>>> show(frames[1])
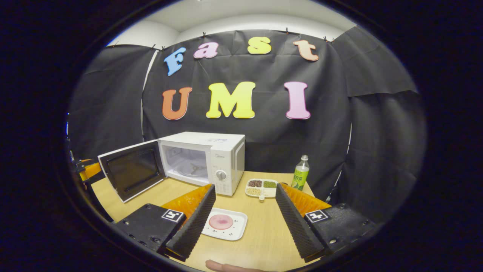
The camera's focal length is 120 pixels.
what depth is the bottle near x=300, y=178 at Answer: 46.6 cm
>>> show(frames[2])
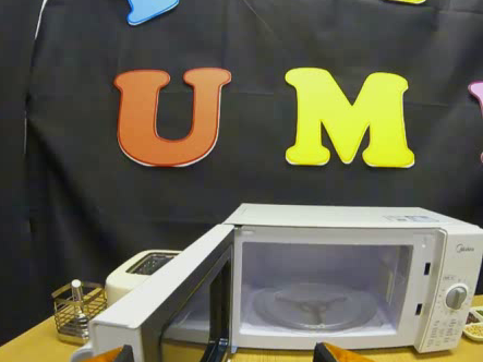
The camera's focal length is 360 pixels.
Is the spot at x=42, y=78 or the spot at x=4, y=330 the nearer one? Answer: the spot at x=4, y=330
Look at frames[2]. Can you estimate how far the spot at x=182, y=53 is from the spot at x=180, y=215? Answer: 51.8 cm
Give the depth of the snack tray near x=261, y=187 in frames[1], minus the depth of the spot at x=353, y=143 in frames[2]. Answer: -34.0 cm
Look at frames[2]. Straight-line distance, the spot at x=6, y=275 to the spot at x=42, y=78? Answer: 67.0 cm
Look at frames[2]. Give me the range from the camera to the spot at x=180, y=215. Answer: 89.3 cm
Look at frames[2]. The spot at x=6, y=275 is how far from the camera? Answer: 76.5 cm
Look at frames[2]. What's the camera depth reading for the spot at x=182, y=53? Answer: 92.3 cm
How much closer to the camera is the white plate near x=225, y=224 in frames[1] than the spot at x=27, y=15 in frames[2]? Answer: 52.1 cm
